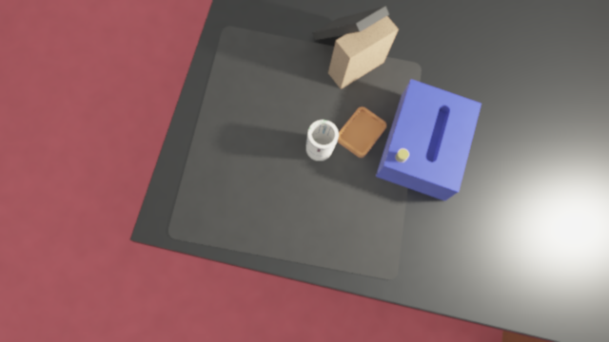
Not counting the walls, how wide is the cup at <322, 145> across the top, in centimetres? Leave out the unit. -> 4
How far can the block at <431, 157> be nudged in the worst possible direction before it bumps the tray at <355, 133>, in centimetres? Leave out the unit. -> 1
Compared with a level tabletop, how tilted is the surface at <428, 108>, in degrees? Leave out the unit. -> 0
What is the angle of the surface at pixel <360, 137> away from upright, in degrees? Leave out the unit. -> 90
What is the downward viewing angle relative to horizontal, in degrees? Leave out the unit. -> 72
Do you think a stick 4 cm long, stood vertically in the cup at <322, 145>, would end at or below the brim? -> yes
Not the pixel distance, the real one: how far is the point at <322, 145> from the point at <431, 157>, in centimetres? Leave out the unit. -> 21
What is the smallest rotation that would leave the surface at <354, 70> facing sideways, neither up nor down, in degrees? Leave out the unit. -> 0
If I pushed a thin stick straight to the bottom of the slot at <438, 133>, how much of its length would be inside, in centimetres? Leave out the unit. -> 3
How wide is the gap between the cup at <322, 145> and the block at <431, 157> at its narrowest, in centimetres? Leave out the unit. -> 9
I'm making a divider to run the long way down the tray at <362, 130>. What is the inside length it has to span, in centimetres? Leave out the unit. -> 8
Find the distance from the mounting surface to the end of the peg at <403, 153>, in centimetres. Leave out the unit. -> 2
